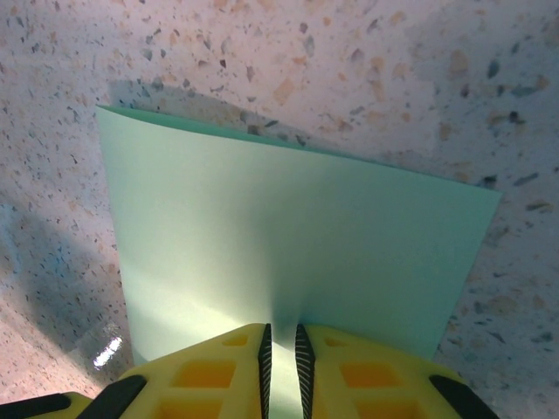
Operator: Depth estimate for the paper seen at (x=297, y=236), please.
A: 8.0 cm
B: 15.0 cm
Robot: A
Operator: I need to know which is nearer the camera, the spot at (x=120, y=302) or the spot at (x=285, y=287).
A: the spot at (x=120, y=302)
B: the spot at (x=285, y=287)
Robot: B
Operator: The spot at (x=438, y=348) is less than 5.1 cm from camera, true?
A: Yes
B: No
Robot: B
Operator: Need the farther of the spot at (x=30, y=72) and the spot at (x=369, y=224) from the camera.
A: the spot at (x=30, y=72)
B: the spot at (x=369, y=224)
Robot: A
